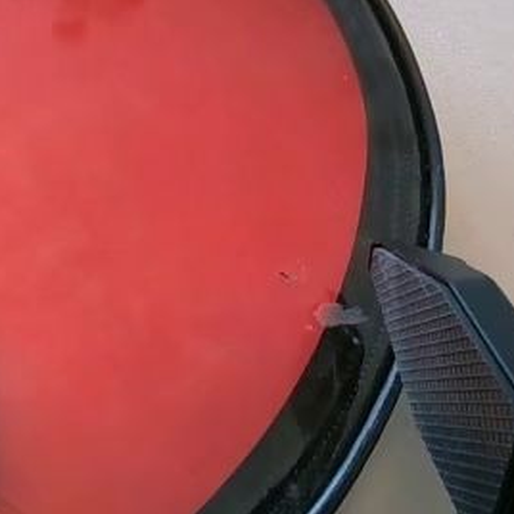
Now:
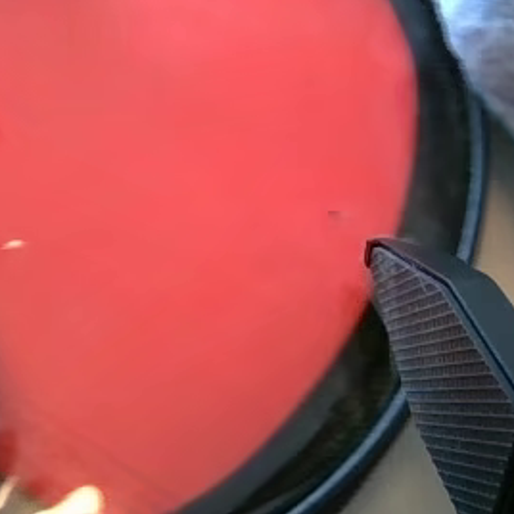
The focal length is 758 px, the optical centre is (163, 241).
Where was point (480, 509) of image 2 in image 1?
on the gripper
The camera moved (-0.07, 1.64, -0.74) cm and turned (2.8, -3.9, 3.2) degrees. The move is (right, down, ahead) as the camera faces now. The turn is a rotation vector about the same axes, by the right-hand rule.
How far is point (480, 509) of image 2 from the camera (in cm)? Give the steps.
Same point in image 1: it moves with the camera, so can't triangulate
Depth by eye ≈ 9.2 cm
